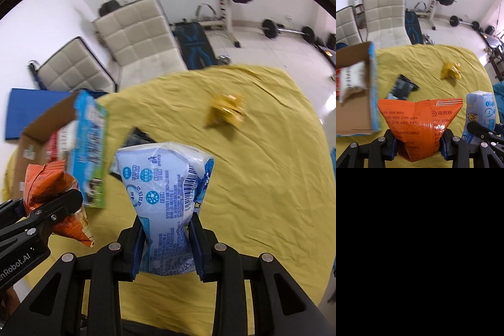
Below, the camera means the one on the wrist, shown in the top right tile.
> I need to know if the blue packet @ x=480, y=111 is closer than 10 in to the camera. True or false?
true
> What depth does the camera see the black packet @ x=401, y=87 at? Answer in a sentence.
The z-distance from the camera to the black packet @ x=401, y=87 is 12.1 in.
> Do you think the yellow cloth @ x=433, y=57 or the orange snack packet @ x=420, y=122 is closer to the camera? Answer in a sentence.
Of the orange snack packet @ x=420, y=122 and the yellow cloth @ x=433, y=57, the one nearer the lens is the orange snack packet.
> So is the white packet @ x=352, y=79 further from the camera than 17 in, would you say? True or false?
false
